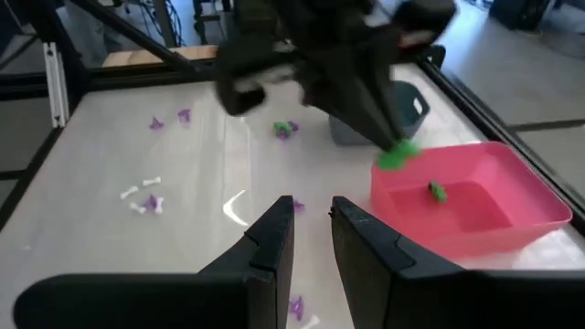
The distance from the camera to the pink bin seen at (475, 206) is 39.4 cm.
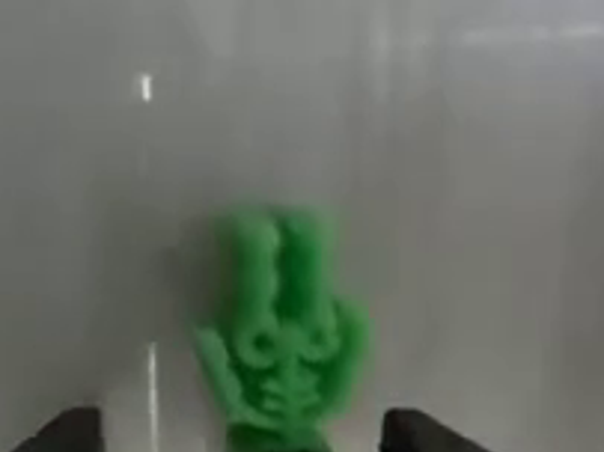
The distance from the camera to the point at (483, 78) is 11.3 cm.
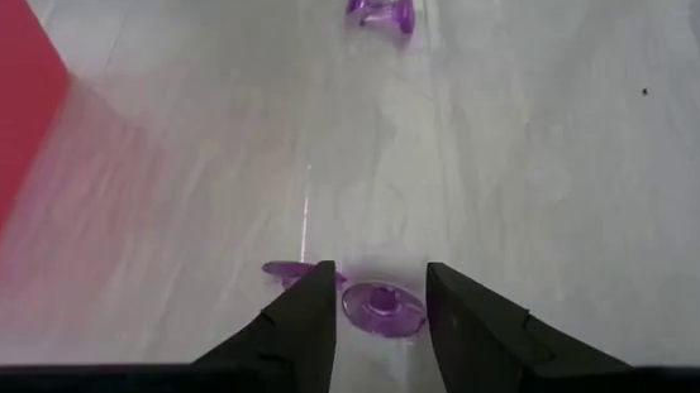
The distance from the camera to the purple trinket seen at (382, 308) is 11.7 cm.
